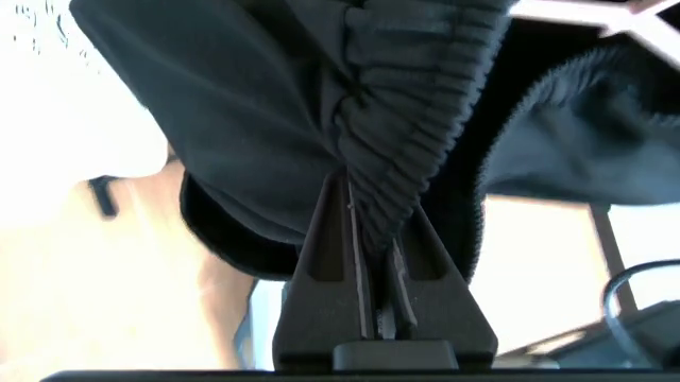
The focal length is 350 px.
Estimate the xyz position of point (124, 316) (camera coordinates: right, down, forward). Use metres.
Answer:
(-0.716, 0.425, 1.143)

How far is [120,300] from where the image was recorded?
1.143m

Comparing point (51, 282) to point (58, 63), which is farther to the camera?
point (51, 282)

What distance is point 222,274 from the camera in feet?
3.923

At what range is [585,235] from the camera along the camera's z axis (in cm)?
142.4

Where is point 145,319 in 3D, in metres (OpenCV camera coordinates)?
(-0.653, 0.438, 1.153)

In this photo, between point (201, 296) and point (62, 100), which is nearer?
point (62, 100)

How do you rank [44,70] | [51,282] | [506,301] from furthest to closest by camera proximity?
[506,301], [51,282], [44,70]

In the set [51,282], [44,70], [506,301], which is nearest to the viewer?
[44,70]

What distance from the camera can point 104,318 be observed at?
113.3cm

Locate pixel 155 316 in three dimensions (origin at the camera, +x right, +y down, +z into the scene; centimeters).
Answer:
(-62.0, 42.9, 115.9)

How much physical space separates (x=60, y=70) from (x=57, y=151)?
0.108m

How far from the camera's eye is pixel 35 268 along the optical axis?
1.105 meters

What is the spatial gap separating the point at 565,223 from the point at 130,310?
65.90 inches

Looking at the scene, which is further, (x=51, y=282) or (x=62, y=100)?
(x=51, y=282)

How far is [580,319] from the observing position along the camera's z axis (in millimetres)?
1408

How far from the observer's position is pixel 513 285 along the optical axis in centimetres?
136.1

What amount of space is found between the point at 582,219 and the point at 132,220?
172.9cm

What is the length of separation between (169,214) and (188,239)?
0.105m

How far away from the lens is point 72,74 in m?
0.474

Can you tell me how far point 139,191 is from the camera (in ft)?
3.825

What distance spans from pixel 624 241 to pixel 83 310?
6.579ft

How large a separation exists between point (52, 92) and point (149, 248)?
837mm
